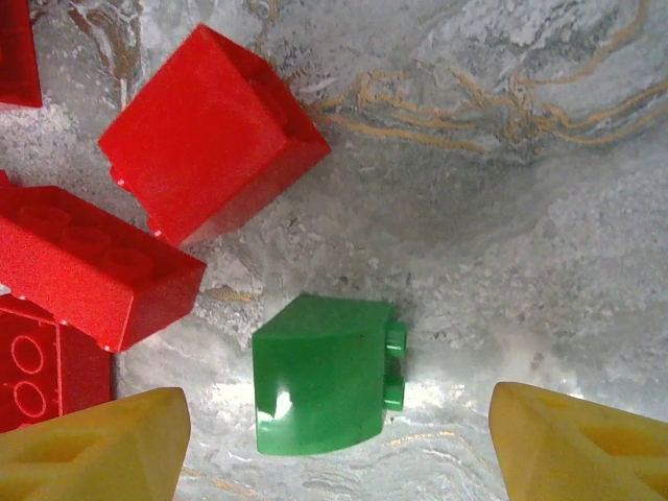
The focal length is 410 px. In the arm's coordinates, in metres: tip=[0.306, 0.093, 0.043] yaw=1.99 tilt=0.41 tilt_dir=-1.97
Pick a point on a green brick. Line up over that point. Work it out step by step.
Green brick: pixel (324, 387)
Going straight down, the gripper lands at: (344, 396)
Gap right in the image ≈ -0.005 m
Gap up in the image ≈ 0.002 m
Image right, in the arm's axes = (cos(yaw), sin(yaw)) = (cos(1.99), sin(1.99)) = (-0.407, 0.913)
Image up, in the arm's axes = (-sin(yaw), cos(yaw)) = (-0.913, -0.407)
Move = gap right · image right + gap up · image up = -0.005 · (-0.407, 0.913) + 0.002 · (-0.913, -0.407) = (0.000, -0.005) m
New position = tip + move = (0.306, 0.093) + (0.000, -0.005) = (0.306, 0.088) m
Length of the move = √(0.000² + (-0.005)²) = 0.005 m
Lined up already (within 0.02 m)? 0.005 < 0.02, so yes
